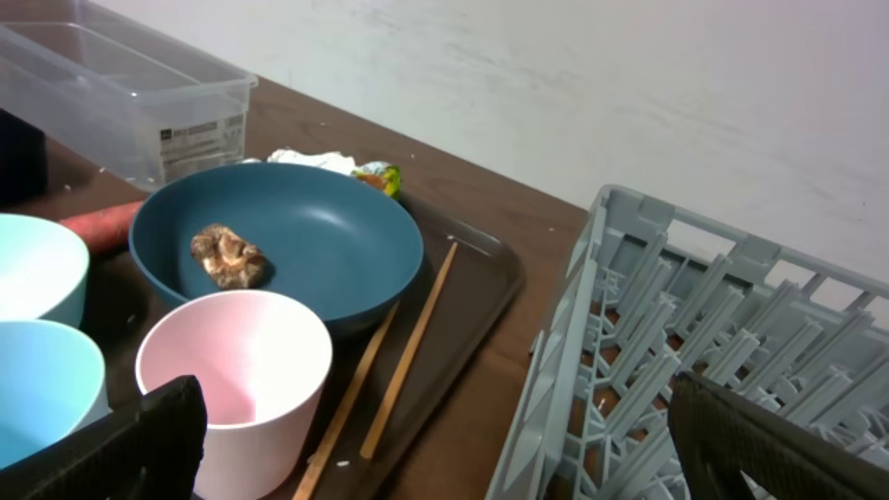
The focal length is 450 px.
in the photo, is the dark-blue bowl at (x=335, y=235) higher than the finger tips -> yes
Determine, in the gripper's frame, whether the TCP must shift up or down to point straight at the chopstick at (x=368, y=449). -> down
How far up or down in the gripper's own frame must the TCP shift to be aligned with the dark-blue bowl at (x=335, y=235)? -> 8.8 cm down
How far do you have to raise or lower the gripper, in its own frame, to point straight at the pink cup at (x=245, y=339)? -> 6.6 cm down
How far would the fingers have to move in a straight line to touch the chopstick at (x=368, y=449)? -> 18.4 cm
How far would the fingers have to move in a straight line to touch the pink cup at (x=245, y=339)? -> 16.6 cm
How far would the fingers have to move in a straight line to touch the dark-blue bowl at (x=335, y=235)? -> 32.9 cm
